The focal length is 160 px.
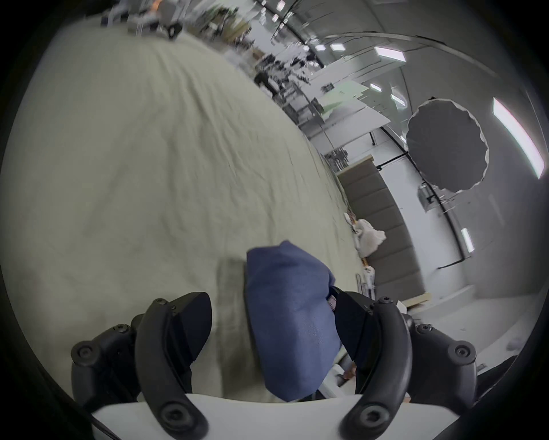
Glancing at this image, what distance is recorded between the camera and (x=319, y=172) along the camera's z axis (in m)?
0.761

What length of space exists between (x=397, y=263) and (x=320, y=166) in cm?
77.3

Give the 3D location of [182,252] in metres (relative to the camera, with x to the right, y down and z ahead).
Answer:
(-0.077, 0.027, 0.121)

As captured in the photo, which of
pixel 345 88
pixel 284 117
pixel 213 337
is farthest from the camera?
pixel 345 88

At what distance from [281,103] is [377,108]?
573.6cm

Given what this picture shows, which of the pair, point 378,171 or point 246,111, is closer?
point 246,111

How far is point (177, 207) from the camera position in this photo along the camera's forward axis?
13.1cm

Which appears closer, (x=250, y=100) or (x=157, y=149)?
(x=157, y=149)

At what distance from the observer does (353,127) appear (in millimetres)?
2528

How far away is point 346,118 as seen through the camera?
109.29 inches

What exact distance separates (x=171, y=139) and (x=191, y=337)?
18.9cm

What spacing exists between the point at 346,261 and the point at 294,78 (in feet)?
13.651

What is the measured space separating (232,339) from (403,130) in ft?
28.879

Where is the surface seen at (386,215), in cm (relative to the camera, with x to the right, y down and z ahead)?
(77.2, -3.4, 95.6)

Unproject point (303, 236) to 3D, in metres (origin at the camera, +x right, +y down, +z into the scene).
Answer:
(0.058, 0.032, 0.325)

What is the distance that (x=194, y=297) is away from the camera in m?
0.082

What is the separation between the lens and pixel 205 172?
0.175 m

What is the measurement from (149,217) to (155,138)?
91 mm

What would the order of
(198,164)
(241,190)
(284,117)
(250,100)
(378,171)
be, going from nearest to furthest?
(198,164) < (241,190) < (250,100) < (284,117) < (378,171)

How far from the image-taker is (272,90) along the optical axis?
2.852 meters

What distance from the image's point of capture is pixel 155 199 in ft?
0.373

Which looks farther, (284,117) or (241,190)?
(284,117)

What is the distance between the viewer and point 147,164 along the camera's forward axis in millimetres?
114
